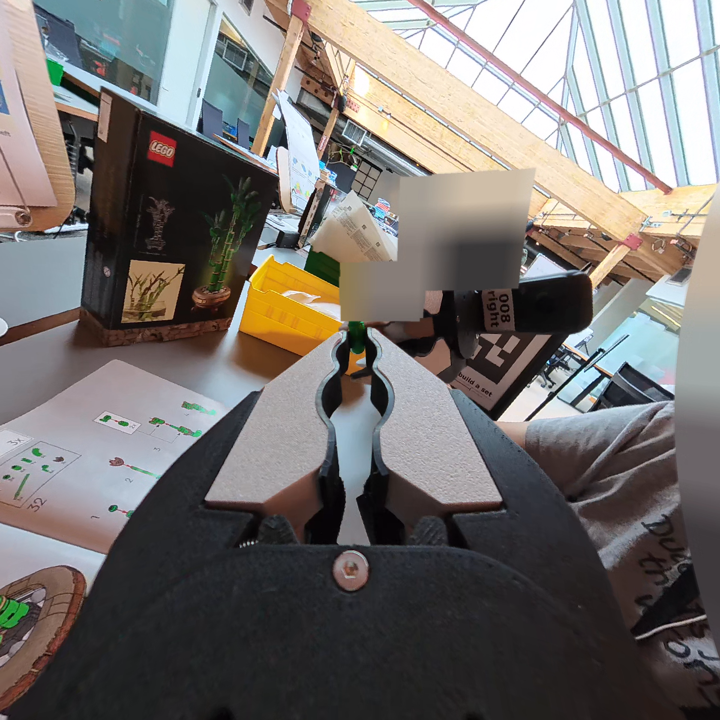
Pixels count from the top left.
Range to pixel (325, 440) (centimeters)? 7.9 centimeters.
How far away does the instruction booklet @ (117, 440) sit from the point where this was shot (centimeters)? 29.2 centimeters.
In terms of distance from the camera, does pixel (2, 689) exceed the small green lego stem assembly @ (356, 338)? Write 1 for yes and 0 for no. 1
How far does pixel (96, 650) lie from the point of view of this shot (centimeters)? 4.5 centimeters.
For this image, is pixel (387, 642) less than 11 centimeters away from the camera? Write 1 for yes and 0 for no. 1
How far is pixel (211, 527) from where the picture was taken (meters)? 0.060 meters.
